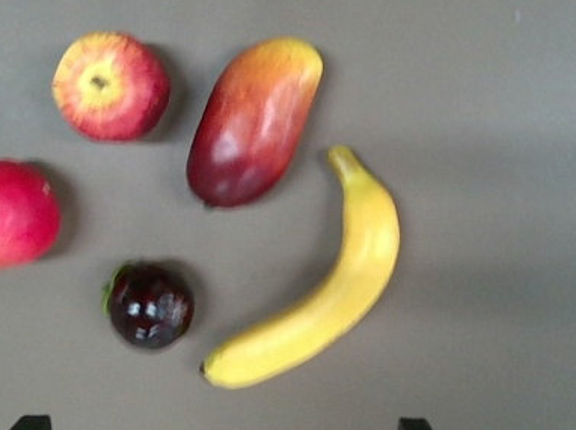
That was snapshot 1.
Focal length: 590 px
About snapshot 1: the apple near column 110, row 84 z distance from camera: 351 mm
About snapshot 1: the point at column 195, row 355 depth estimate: 442 mm
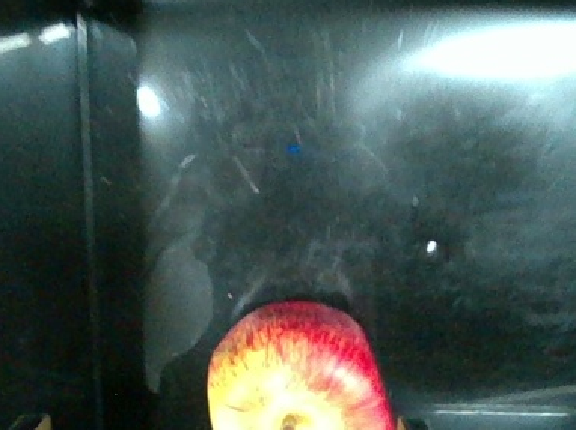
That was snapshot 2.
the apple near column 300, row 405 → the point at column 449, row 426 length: 102 mm
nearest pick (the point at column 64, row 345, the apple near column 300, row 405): The apple near column 300, row 405
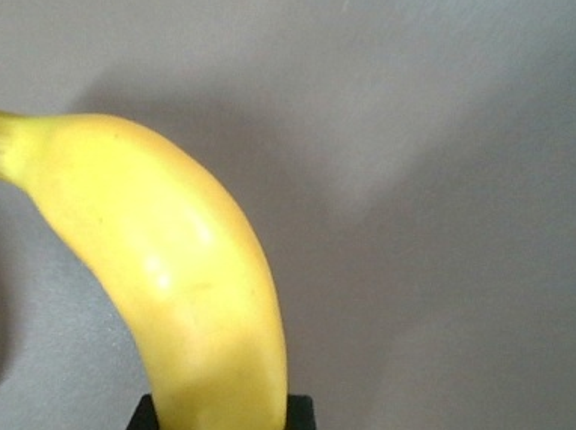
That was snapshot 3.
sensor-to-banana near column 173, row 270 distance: 136 mm
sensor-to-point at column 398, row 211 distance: 205 mm
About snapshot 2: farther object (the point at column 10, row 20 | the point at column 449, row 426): The point at column 449, row 426
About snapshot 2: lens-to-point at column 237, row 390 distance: 199 mm
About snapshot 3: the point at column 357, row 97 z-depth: 201 mm
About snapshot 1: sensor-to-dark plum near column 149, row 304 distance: 382 mm
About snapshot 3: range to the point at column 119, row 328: 213 mm
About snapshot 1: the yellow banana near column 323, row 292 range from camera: 397 mm
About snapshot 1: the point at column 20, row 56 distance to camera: 411 mm
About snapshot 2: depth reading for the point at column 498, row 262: 254 mm
